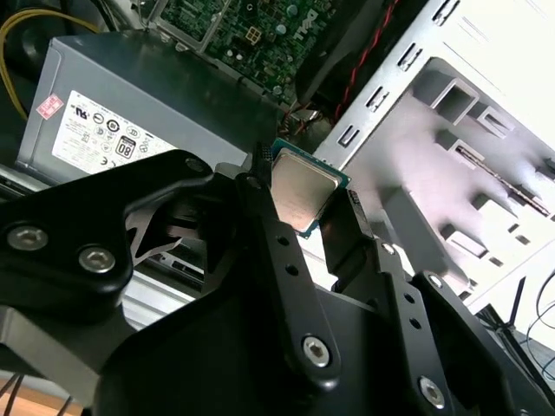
For this image, determine the depth of the cpu near (x=303, y=185).
Answer:
Around 0.148 m.
Between pixel (x=222, y=260) and pixel (x=256, y=81), which is further from where the shot was taken?
Answer:
Pixel (x=256, y=81) is more distant.
Give me the depth of pixel (x=393, y=316).
Answer:
About 0.085 m.
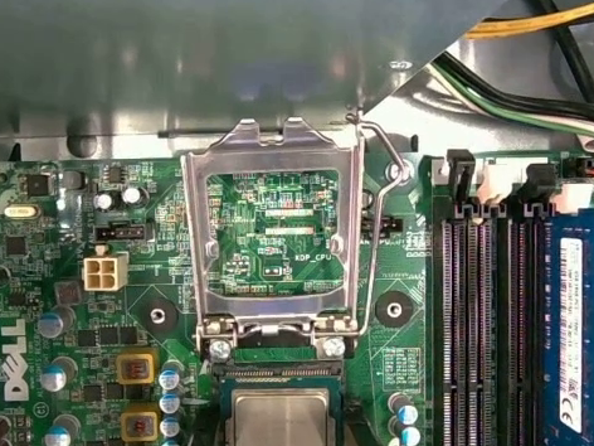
For this image, determine the depth of the green motherboard near (x=161, y=301).
Answer:
Around 0.155 m.
Between the socket near (x=282, y=371) and pixel (x=218, y=59), which is further from where the shot was taken?
Answer:
The socket near (x=282, y=371) is more distant.
Give me the depth of pixel (x=281, y=394).
Answer:
About 0.152 m.
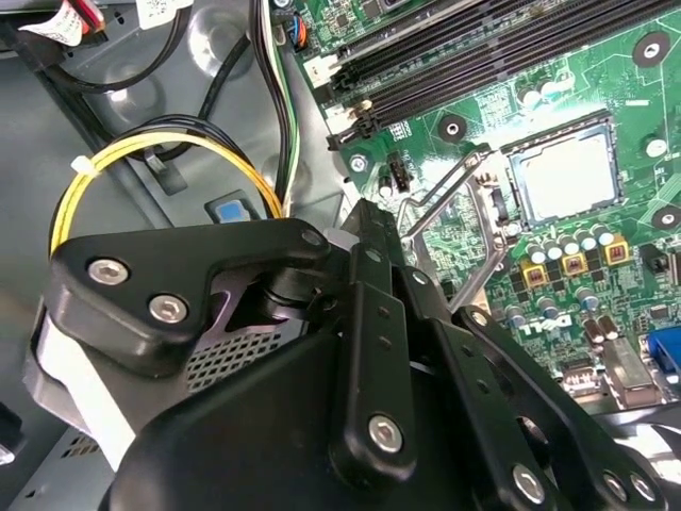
For this image, determine the depth of the cpu near (x=564, y=176).
Answer:
Around 0.179 m.
Between pixel (x=353, y=187) and pixel (x=366, y=263), which is further from where the shot was taken?
Answer:
Pixel (x=353, y=187) is more distant.
Give me the depth of pixel (x=483, y=390).
Answer:
About 0.085 m.
